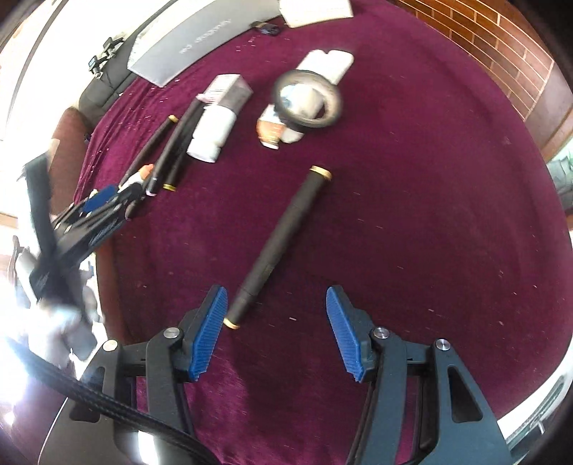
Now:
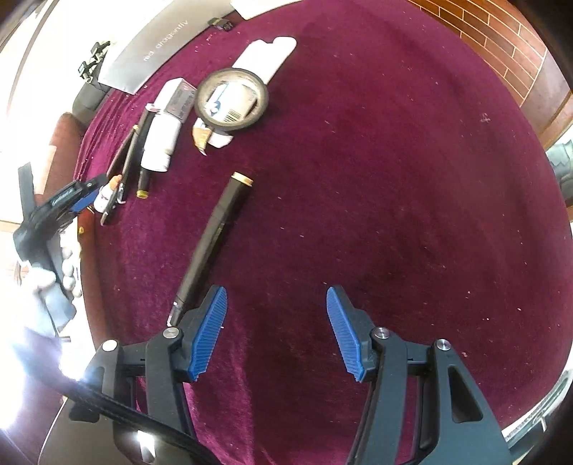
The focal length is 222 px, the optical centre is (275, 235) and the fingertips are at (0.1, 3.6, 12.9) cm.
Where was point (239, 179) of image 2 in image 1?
[320, 172]
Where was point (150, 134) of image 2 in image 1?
[201, 124]
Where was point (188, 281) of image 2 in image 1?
[257, 274]
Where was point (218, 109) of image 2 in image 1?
[290, 107]
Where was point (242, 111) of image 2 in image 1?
[310, 112]
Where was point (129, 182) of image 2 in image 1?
[164, 173]
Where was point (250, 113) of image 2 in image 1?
[323, 115]
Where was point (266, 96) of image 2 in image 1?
[341, 101]
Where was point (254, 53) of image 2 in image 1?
[318, 61]
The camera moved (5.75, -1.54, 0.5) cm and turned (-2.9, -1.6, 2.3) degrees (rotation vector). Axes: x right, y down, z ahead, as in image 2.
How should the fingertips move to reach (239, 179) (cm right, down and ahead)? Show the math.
Match in image 1: (320, 172)
Lens distortion: small
Corrected for the turn = (320, 172) rotated by (2.9, 1.6, -2.3) degrees = (324, 157)
Parallax in x = 324 - 239 = 85 px
Pixels from centre = 324 - 275 = 49 px
Depth = (focal length * move right - pixels from centre * move ahead) / parallax = (222 * 5.75 - 49 * 0.5) / 85 = (1276.5 - 24.5) / 85 = 1252 / 85 = 14.7 cm
Right of the camera ~ -2.5 cm
Down from the camera ~ -3.9 cm
Offset = (right, down, depth) - fingertips = (-2.5, -3.9, 14.7) - (0.1, 3.6, 12.9) = (-2.6, -7.5, 1.8) cm
Between the fingers? no
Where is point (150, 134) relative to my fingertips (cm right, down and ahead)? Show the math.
Match in image 1: (201, 124)
Lens distortion: too large to triangulate
Depth ~ 17.6 cm
Right of the camera ~ -12.3 cm
Down from the camera ~ -9.9 cm
Offset = (right, down, depth) - fingertips = (-12.3, -9.9, 17.6) - (0.1, 3.6, 12.9) = (-12.4, -13.5, 4.7) cm
Between the fingers? no
